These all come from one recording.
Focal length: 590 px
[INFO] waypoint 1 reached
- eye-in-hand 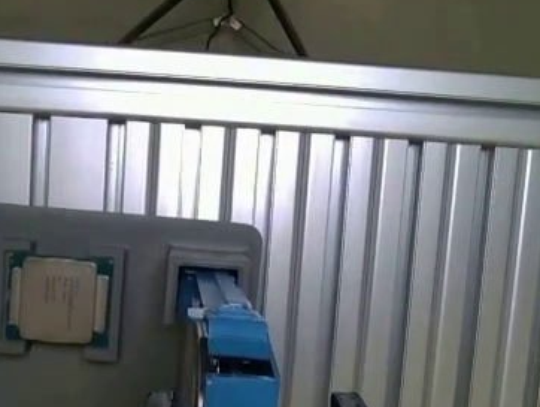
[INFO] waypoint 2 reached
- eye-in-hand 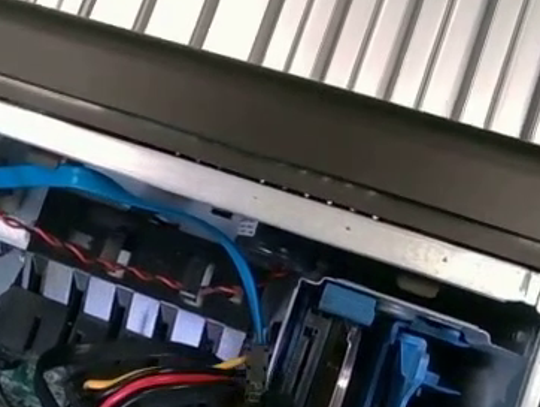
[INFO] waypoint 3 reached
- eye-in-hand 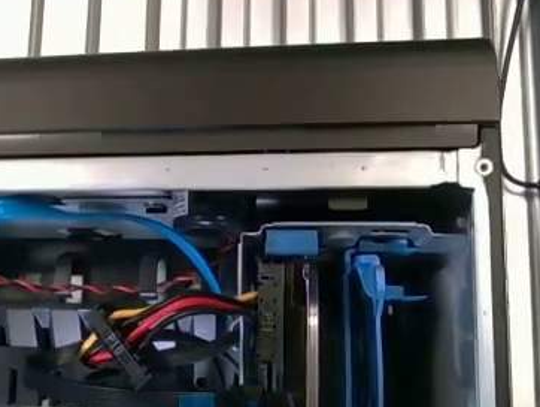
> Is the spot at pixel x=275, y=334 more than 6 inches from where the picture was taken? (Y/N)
Y
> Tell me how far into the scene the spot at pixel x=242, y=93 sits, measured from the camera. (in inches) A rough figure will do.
I'd say 7 inches.
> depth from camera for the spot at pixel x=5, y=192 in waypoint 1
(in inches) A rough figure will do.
Estimated at 11 inches.
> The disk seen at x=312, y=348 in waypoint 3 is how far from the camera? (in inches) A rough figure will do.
7 inches or so.
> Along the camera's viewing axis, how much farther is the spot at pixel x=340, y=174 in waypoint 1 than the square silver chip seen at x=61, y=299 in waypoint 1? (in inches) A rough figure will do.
Estimated 2 inches.
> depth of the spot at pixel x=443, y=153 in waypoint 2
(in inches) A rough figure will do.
Its depth is about 7 inches.
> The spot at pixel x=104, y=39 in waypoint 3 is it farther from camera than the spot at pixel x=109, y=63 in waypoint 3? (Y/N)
Y
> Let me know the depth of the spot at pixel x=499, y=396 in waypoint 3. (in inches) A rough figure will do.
6 inches or so.
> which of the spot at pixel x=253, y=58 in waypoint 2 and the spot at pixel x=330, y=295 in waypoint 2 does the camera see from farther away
The spot at pixel x=253, y=58 in waypoint 2 is farther.
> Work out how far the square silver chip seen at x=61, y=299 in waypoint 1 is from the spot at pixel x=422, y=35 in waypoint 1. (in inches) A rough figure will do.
About 42 inches, straight-line.
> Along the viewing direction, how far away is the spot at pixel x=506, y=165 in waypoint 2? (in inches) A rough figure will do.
The camera is 7 inches from the spot at pixel x=506, y=165 in waypoint 2.
